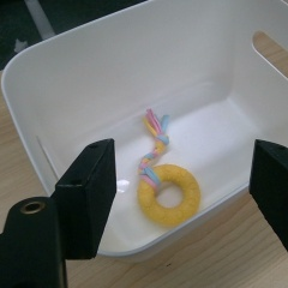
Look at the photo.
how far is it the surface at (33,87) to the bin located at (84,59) 5.3 cm.
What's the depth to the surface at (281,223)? 8.0 cm.
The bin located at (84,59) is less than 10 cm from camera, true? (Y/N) N.
